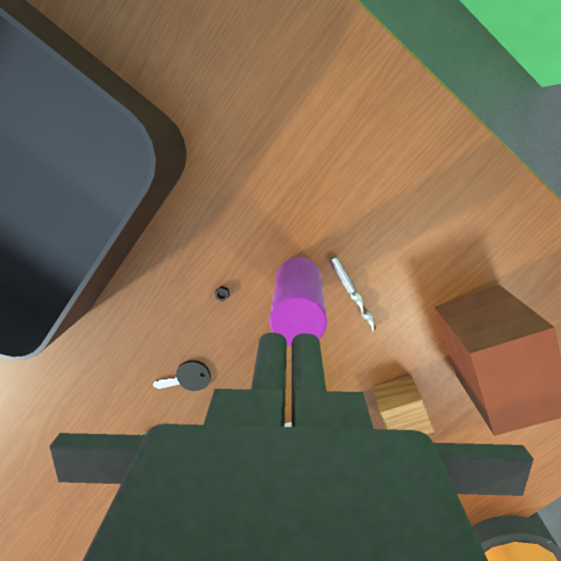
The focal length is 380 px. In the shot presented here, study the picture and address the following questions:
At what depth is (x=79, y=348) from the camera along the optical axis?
0.308 meters

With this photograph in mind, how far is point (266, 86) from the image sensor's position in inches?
9.16

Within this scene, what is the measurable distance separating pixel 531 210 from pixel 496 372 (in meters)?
0.111

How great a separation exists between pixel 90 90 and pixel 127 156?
0.140 feet

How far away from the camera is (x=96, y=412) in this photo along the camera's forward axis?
33.1cm

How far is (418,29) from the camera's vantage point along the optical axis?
87.7 centimetres

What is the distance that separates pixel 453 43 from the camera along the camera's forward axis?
2.898 feet

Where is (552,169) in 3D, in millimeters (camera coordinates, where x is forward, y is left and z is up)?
(972, -694, 282)

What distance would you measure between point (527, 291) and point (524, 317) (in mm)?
53

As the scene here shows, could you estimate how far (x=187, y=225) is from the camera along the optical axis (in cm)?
26.7

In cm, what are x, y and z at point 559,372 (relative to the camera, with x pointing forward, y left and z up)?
(22.2, -16.3, -5.4)

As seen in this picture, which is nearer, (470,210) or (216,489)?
(216,489)

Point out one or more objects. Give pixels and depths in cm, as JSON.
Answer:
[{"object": "nut", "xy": [220, 297], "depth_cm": 28.3}, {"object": "block", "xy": [504, 359], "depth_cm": 22.1}, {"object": "key", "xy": [187, 377], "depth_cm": 30.9}, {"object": "cylinder", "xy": [298, 301], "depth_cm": 20.7}]

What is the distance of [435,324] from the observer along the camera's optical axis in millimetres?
285

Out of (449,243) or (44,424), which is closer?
(449,243)

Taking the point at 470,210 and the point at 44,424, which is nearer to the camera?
the point at 470,210

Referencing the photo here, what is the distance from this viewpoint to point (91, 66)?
206mm

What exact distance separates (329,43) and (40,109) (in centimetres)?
18.4
